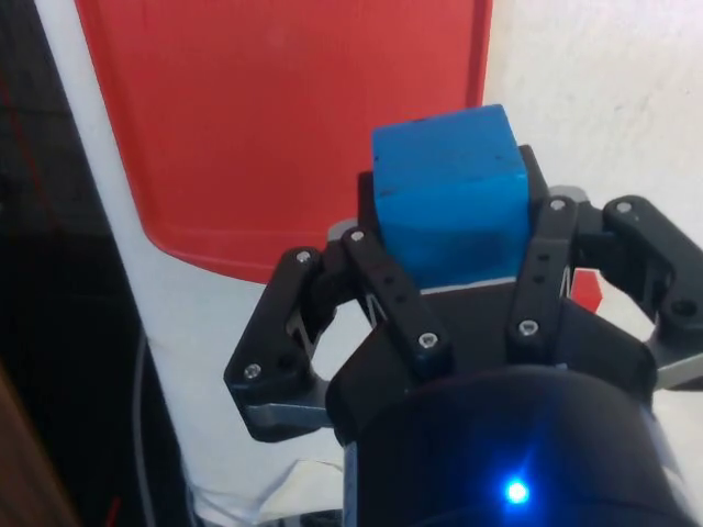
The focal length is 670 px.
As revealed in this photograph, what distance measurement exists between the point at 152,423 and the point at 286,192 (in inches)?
29.58

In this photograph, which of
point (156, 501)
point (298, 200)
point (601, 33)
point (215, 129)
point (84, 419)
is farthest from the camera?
point (84, 419)

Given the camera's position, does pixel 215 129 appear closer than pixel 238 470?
Yes

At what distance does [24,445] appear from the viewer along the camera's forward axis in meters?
0.835

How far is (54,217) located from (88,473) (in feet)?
2.142

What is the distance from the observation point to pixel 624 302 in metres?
0.573

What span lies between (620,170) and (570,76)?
8.6cm

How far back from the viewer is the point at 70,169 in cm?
142.0

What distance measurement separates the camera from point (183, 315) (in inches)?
24.52

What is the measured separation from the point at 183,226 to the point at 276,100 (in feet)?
0.467

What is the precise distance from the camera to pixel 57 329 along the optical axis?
1392 millimetres

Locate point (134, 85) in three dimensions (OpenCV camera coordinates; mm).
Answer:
(-153, -133, 470)

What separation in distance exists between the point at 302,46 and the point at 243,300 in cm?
24.5

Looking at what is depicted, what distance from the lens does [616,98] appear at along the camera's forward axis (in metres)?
0.453

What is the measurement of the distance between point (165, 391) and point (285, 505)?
0.211 m

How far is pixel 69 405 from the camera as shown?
4.083ft

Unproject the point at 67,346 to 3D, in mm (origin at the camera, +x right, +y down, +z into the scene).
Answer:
(-578, 143, 1360)

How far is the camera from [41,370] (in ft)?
4.318

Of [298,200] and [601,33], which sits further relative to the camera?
[298,200]

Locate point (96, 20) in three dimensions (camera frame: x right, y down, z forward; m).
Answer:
(-0.167, -0.166, 0.438)

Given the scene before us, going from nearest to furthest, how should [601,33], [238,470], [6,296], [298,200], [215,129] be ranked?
[601,33]
[215,129]
[298,200]
[238,470]
[6,296]

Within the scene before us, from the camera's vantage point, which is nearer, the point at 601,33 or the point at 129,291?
the point at 601,33

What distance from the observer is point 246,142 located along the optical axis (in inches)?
19.43
